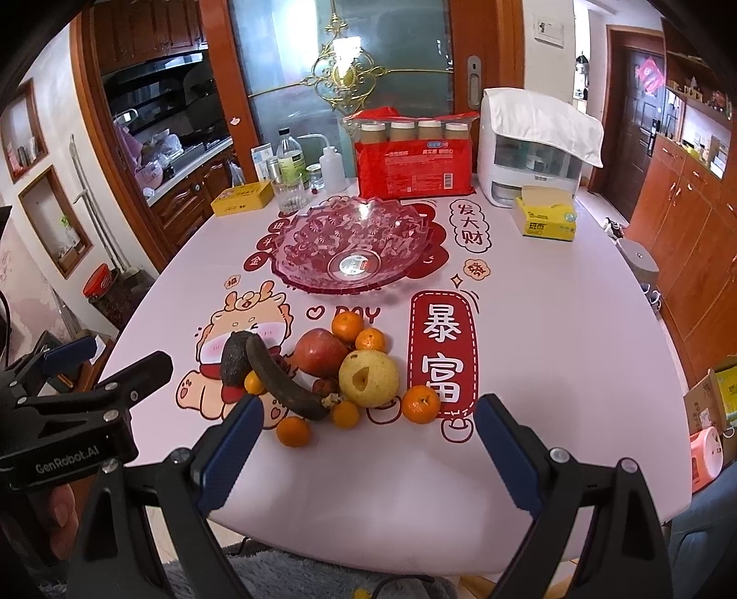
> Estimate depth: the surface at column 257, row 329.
43.2 centimeters
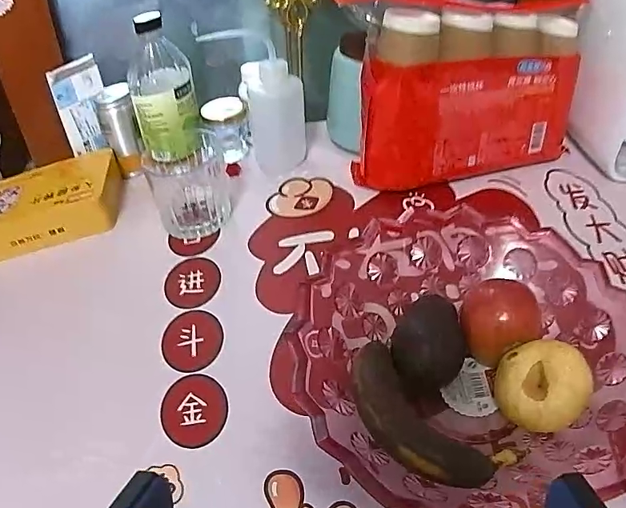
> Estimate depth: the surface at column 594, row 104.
53.9 centimeters
